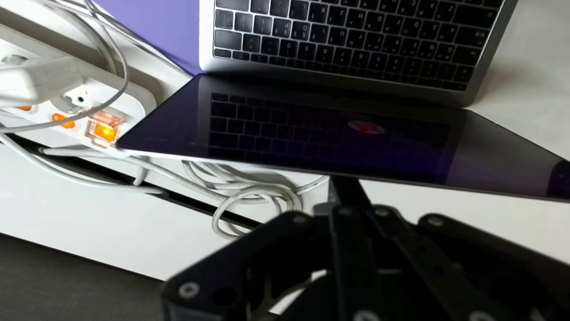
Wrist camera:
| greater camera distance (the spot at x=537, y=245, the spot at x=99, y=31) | the spot at x=537, y=245 |
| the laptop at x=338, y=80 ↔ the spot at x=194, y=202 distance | 24.9 cm |
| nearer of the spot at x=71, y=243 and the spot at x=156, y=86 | the spot at x=156, y=86 |
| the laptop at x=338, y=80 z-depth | 35.4 cm |
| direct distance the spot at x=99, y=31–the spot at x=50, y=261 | 35.4 cm |
